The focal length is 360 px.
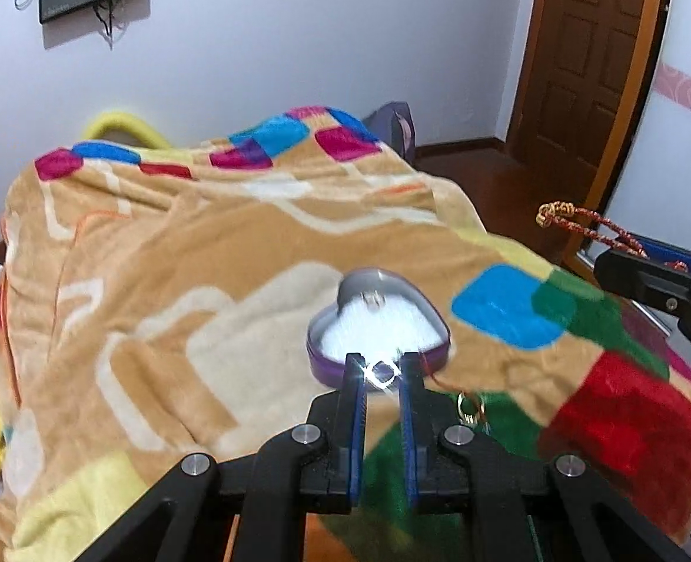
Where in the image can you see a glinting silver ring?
[382,373]

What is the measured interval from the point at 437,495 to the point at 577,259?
137.3 cm

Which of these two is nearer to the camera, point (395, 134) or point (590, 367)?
point (590, 367)

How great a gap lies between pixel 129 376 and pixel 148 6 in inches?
50.54

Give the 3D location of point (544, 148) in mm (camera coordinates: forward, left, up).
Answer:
(1737, -1115, 761)

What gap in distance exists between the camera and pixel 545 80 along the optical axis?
5.061 feet

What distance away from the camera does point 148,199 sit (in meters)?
0.491

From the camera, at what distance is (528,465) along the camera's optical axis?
67 millimetres

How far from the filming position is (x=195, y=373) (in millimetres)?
252

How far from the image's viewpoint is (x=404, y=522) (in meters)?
0.171

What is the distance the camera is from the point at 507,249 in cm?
37.5

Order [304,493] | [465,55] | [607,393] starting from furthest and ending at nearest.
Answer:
1. [465,55]
2. [607,393]
3. [304,493]

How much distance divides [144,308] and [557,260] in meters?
1.428

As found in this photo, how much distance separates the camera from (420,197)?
54.0cm

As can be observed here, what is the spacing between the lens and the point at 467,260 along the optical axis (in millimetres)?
349

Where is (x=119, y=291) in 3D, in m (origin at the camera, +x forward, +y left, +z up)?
(0.306, 0.223, -0.011)

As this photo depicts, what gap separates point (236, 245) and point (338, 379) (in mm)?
170

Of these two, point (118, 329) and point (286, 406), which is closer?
point (286, 406)
